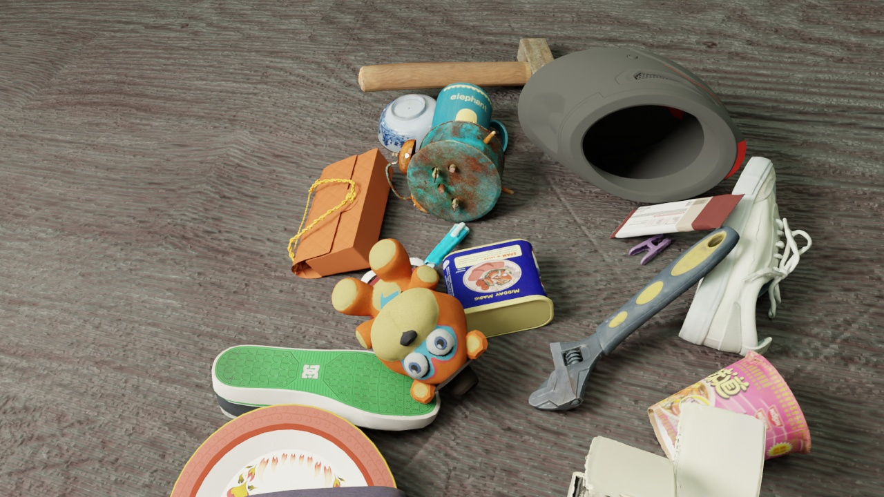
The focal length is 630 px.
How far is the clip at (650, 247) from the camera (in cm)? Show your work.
Edges: (640, 264), (671, 239)
Real size across the line of sight: about 4.8 cm
Apparent size = sqrt((671 - 640)^2 + (264 - 239)^2) = 40 px
Distance from the camera = focal length * real size / apparent size = 630 * 4.8 / 40 = 75.6 cm
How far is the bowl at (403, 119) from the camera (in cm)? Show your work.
Edges: (398, 96), (398, 152)
Real size across the line of sight: about 8.3 cm
Apparent size = 152 - 96 = 56 px
Distance from the camera = focal length * real size / apparent size = 630 * 8.3 / 56 = 93.4 cm
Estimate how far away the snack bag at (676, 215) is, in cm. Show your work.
Edges: (611, 237), (742, 195)
Real size across the line of sight: about 15.7 cm
Apparent size = sqrt((742 - 611)^2 + (237 - 195)^2) = 138 px
Distance from the camera = focal length * real size / apparent size = 630 * 15.7 / 138 = 71.7 cm
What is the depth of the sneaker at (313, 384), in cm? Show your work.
Edges: (212, 377), (438, 395)
Real size across the line of sight: about 24.2 cm
Apparent size = sqrt((438 - 212)^2 + (395 - 377)^2) = 227 px
Distance from the camera = focal length * real size / apparent size = 630 * 24.2 / 227 = 67.2 cm
